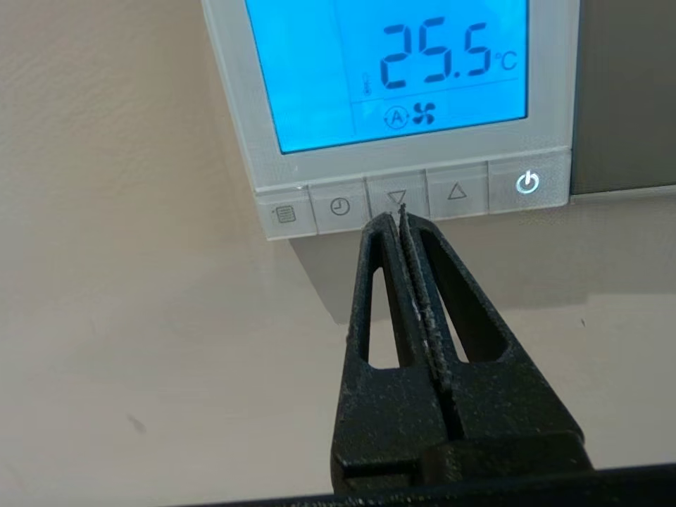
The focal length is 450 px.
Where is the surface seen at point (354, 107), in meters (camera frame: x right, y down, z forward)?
(0.004, -0.036, 0.113)

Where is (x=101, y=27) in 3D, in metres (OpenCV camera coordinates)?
(-0.064, -0.061, 0.123)

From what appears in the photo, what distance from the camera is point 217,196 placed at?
0.472 feet

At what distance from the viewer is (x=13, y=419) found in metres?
0.205

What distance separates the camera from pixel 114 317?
0.171 metres

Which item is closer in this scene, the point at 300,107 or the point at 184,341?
the point at 300,107

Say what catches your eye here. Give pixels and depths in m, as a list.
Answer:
- lit power key (528, 183): 0.116 m
- down-arrow key (396, 197): 0.121 m

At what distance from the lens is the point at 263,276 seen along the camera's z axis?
6.17 inches

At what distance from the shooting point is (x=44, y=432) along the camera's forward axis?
207 mm

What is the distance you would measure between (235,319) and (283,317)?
1.8 centimetres

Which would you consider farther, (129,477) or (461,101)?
(129,477)

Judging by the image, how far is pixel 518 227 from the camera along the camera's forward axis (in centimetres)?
14.0

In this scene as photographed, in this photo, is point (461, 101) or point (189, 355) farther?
point (189, 355)

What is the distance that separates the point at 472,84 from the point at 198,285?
4.33 inches

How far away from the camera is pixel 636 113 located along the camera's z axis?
109mm

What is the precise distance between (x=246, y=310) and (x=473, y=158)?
9.5 cm

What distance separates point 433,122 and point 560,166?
3.4 cm

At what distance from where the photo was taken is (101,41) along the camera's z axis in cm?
12.5
